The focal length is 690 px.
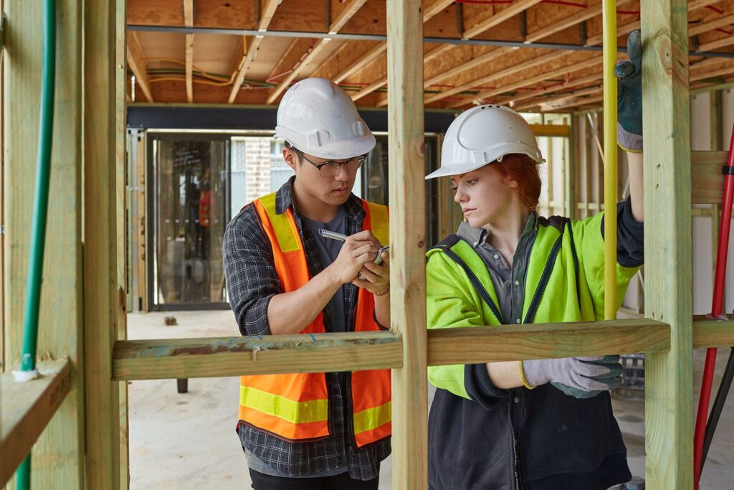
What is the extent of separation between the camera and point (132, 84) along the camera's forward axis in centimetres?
638

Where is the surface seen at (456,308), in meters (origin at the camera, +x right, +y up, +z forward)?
(0.19, -0.14, 1.48)

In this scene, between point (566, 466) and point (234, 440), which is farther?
point (234, 440)

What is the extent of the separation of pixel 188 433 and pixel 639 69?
373cm

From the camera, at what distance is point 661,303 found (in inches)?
45.3

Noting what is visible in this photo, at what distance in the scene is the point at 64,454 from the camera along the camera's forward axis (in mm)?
898

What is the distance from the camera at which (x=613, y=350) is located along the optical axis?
1092mm

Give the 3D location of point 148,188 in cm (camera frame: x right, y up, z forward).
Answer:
(-252, 65, 795)

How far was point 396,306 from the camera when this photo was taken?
102cm

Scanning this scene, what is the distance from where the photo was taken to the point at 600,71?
5758mm

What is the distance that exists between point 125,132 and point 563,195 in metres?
8.30

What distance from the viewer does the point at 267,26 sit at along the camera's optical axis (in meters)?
4.04

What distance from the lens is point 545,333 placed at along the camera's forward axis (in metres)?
1.06

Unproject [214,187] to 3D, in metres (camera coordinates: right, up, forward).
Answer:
(-1.80, 0.68, 8.13)

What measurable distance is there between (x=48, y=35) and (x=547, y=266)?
1.11 metres

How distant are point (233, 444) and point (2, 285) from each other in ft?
8.75

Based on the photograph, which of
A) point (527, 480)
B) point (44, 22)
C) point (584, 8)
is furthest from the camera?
point (584, 8)

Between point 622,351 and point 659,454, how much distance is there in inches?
7.8

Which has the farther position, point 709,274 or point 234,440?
point 709,274

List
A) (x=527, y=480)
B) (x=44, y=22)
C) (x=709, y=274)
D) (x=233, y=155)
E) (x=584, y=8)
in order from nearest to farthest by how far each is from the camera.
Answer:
(x=44, y=22)
(x=527, y=480)
(x=584, y=8)
(x=709, y=274)
(x=233, y=155)

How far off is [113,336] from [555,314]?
936 mm

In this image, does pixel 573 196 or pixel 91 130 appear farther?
pixel 573 196

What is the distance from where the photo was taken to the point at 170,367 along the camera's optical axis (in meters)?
0.96
